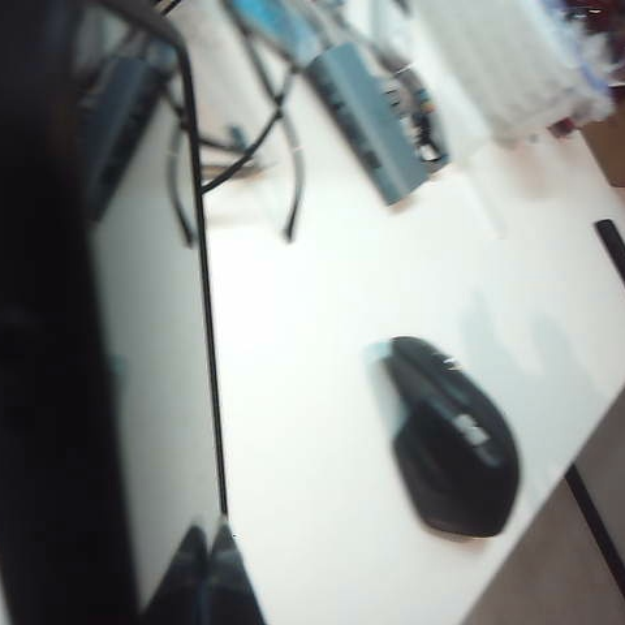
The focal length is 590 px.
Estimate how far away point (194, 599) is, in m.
0.083
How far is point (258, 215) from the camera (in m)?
0.336
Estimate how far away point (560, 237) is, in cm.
75.5
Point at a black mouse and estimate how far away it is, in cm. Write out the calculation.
Pixel: (451, 444)
Endpoints: (443, 353), (467, 536)
Size in pixels = √((467 - 443)² + (536 - 353)²) = 185 px
True size ≈ 10.0 cm
Depth = focal length × true size / size in pixels = 590 × 10.0 / 185 = 31.9 cm
